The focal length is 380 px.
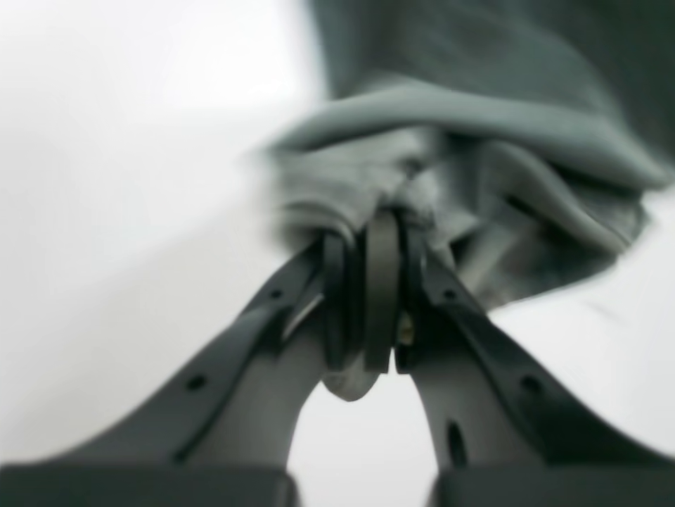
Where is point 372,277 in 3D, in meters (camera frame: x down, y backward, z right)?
(0.006, -0.095, 0.009)

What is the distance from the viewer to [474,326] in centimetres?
7.4

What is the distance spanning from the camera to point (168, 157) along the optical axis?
8.57 inches

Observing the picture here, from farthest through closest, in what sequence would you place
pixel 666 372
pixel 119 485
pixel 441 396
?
pixel 666 372
pixel 441 396
pixel 119 485

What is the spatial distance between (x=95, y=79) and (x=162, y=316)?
0.134 meters

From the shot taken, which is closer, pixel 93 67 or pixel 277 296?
pixel 277 296

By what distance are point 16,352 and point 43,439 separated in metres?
0.056

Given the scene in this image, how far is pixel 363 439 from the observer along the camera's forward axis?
0.221 meters

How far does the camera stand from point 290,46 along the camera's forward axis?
0.667ft

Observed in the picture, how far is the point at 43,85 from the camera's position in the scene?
221mm

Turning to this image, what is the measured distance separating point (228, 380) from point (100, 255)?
0.664 feet

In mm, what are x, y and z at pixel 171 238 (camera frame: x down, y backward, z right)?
(-8, -222, -92)

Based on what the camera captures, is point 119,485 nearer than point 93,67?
Yes

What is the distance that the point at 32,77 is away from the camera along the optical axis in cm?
22.2

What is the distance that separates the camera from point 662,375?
19.6 cm

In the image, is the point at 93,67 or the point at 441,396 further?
the point at 93,67

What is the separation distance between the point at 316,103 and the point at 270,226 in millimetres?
71

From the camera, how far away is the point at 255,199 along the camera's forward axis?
0.215 meters

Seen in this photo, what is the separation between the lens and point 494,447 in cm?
6.0

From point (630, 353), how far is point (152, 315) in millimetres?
270

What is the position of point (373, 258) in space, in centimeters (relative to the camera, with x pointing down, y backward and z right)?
(0.1, -9.5, 0.9)

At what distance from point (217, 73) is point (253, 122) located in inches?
1.23

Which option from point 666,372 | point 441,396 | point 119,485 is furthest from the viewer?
point 666,372
